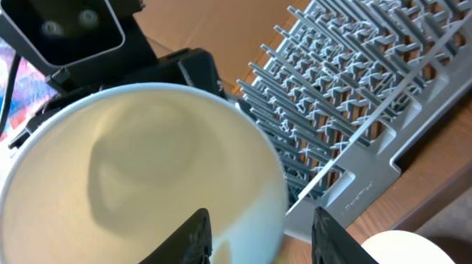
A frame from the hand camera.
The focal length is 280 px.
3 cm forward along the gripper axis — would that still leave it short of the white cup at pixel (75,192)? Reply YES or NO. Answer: NO
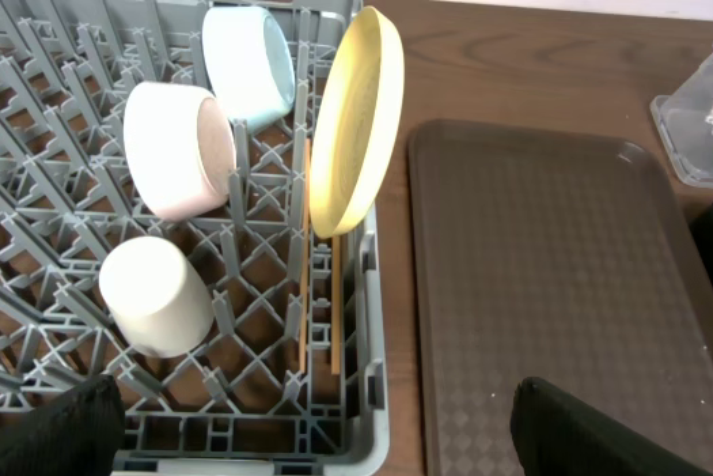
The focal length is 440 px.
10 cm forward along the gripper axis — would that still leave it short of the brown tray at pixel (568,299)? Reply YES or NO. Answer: YES
